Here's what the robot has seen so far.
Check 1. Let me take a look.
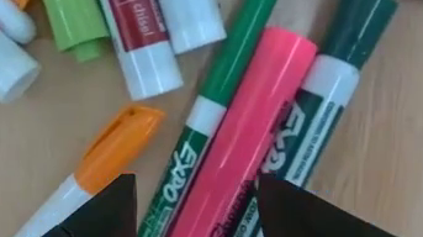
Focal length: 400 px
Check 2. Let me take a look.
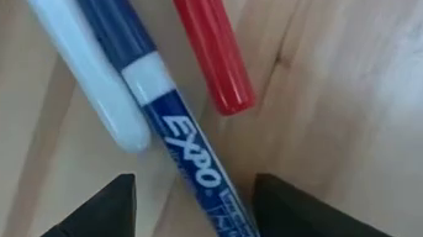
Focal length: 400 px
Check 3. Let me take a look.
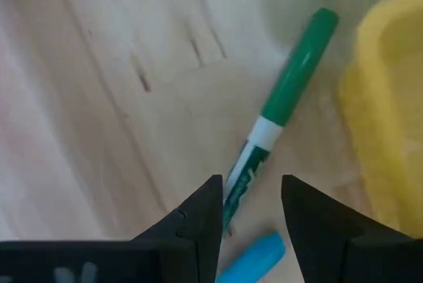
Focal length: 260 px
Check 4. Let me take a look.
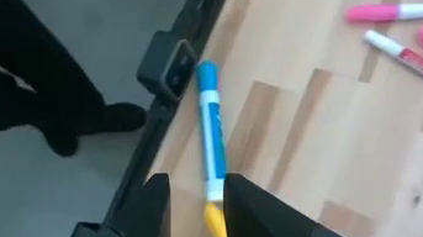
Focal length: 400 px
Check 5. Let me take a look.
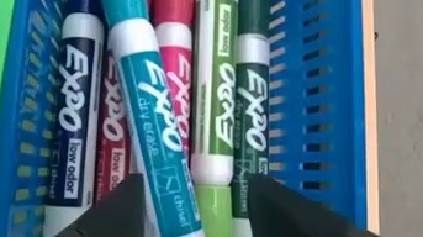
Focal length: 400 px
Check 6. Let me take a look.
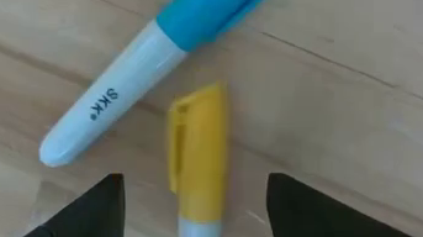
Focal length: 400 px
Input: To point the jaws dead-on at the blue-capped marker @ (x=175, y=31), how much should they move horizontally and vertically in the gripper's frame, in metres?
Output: Shift 0.006 metres left and 0.042 metres up.
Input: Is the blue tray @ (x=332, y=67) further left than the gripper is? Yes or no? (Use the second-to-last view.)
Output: No.
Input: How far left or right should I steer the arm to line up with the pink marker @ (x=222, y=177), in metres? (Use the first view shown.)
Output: Roughly 0.011 metres right.
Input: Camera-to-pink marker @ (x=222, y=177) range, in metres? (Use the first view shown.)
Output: Around 0.134 metres.
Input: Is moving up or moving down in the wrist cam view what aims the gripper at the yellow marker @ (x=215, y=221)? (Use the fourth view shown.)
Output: Down, as the camera sees it.
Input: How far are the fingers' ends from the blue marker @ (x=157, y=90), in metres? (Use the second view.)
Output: approx 0.030 metres
